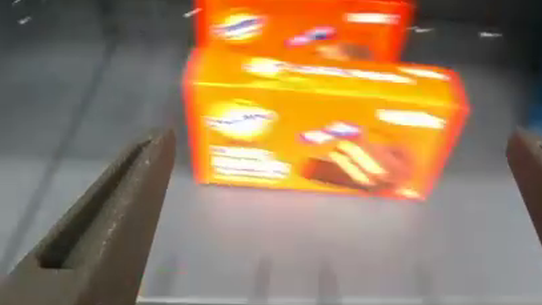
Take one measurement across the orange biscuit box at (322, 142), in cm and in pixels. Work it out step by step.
True size ~ 10.1 cm
Edge pixels: (319, 189), (328, 60)
Size in the image = sqrt((328 - 319)**2 + (189 - 60)**2) = 129 px
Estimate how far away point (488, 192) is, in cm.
36.8
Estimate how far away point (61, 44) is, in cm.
44.4
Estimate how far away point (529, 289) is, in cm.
30.9
